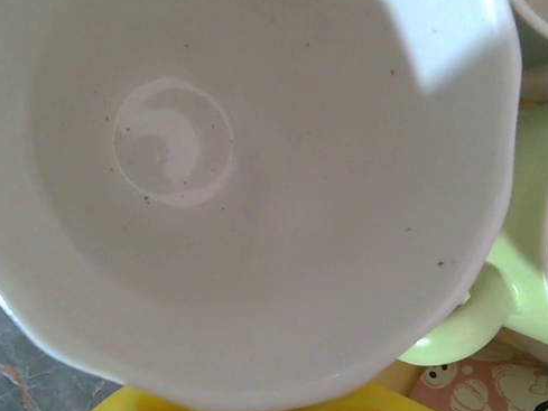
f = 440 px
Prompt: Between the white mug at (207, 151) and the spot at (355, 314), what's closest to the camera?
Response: I'd say the spot at (355, 314).

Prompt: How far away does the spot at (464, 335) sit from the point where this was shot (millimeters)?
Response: It's about 122 millimeters away.

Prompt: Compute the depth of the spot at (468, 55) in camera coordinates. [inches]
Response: 3.0 inches, roughly.

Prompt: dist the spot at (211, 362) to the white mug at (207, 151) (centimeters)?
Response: About 7.0 centimeters.

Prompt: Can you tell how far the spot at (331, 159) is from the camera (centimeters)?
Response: Somewhere near 10.5 centimeters.

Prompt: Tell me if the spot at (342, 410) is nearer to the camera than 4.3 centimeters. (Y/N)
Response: N

